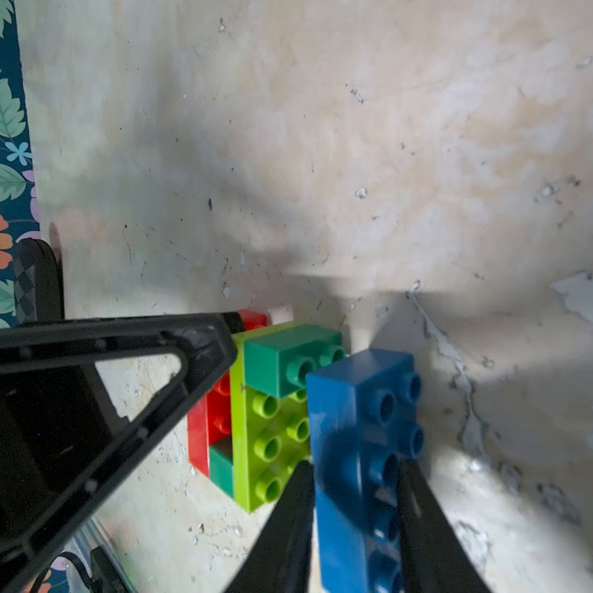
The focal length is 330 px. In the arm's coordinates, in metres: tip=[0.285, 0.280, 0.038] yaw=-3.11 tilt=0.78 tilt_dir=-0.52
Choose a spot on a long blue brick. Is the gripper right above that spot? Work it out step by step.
Long blue brick: pixel (359, 401)
Going straight down, the gripper lands at: (347, 478)
Error right in the picture ≈ 0.007 m
Error up in the picture ≈ 0.024 m
Picture right, in the arm's axes = (cos(yaw), sin(yaw)) = (cos(-3.11), sin(-3.11)) = (-1.000, -0.032)
Picture up, in the arm's axes = (-sin(yaw), cos(yaw)) = (0.032, -1.000)
Move = error right × picture right + error up × picture up = 0.007 × (-1.000, -0.032) + 0.024 × (0.032, -1.000) = (-0.006, -0.024) m
Target = tip + move = (0.285, 0.280) + (-0.006, -0.024) = (0.279, 0.256) m
Length of the move = √((-0.006)² + (-0.024)²) = 0.025 m
Lined up (within 0.02 m)? 0.025 ≥ 0.02, so no
